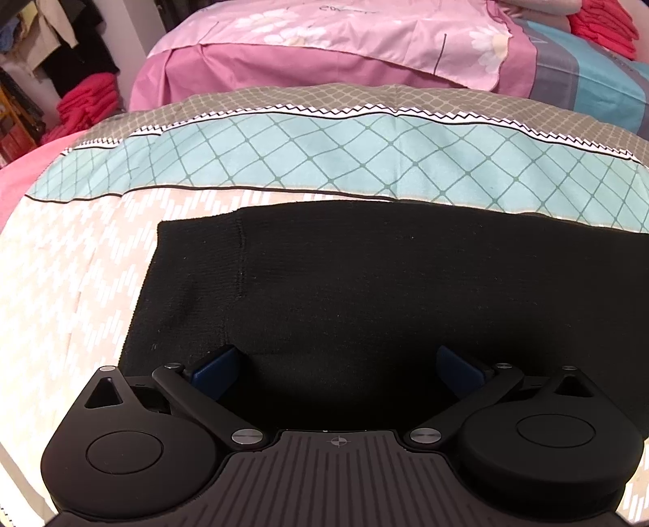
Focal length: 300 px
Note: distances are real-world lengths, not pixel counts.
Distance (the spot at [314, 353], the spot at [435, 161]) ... 14.1cm
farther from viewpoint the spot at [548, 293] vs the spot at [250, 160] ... The spot at [250, 160]
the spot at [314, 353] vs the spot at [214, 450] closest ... The spot at [214, 450]
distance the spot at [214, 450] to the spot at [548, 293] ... 15.8cm
